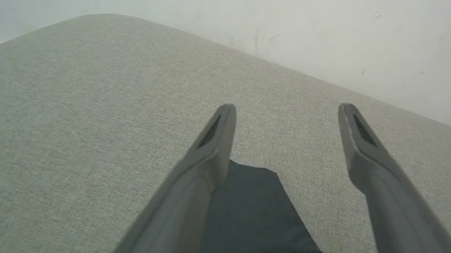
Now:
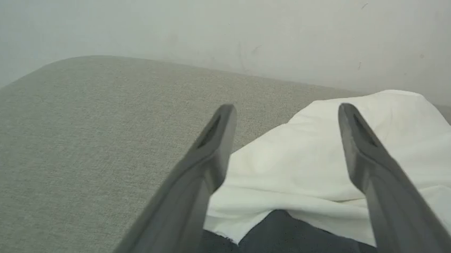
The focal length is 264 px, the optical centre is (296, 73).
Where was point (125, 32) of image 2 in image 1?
[155, 0]
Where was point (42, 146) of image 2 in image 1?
[86, 81]
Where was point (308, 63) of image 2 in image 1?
[317, 59]
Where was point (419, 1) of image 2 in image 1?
[429, 21]
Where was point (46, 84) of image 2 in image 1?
[87, 32]
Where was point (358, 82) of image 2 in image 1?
[360, 85]
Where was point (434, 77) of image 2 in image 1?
[430, 94]
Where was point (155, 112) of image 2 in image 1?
[182, 73]
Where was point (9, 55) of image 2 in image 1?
[42, 0]
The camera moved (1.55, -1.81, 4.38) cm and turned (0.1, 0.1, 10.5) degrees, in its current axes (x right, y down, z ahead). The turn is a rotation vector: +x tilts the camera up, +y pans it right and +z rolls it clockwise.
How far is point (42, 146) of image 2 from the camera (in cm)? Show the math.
Same point in image 1: (86, 81)
Lens distortion: too large to triangulate
Depth: about 24.0 cm
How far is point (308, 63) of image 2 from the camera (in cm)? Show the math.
Same point in image 1: (317, 59)
Lens distortion: small
Corrected for the turn = (317, 59) rotated by (-0.1, -0.1, -10.5) degrees = (314, 56)
Disparity in y = 56 - 63 = -7 px, too small to triangulate
Depth: about 58.1 cm
